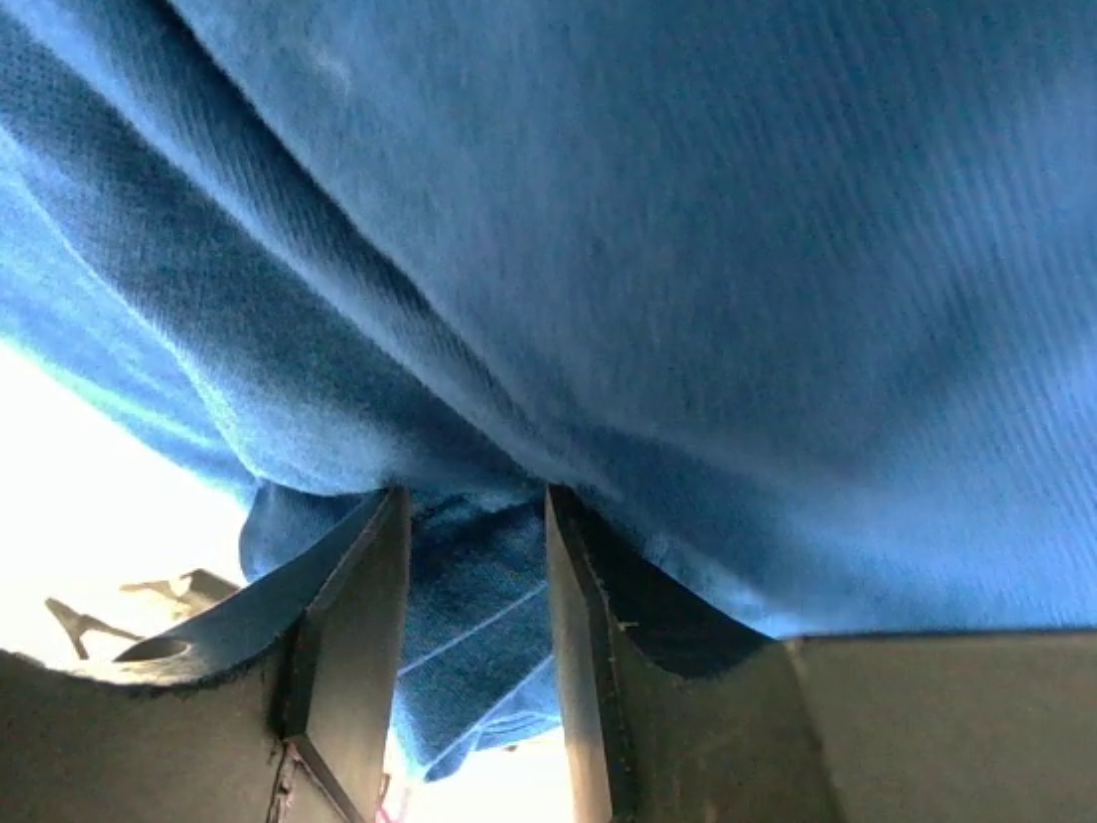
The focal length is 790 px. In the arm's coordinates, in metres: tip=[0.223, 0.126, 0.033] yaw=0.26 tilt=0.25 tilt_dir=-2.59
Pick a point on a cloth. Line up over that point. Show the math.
Cloth: pixel (720, 221)
Going straight down, the gripper lands at: (477, 496)
Offset right in the image ≈ 0.030 m
Offset up in the image ≈ 0.081 m
Image right, in the arm's axes = (cos(yaw), sin(yaw)) = (cos(0.26), sin(0.26)) = (0.966, 0.257)
Image up, in the arm's axes = (-sin(yaw), cos(yaw)) = (-0.257, 0.966)
Move = offset right · image right + offset up · image up = 0.030 · (0.966, 0.257) + 0.081 · (-0.257, 0.966) = (0.008, 0.086) m
Target = tip + move = (0.223, 0.126) + (0.008, 0.086) = (0.231, 0.212) m
Length of the move = √(0.008² + 0.086²) = 0.086 m
Lined up before the move (within 0.02 m)? 0.086 ≥ 0.02, so no
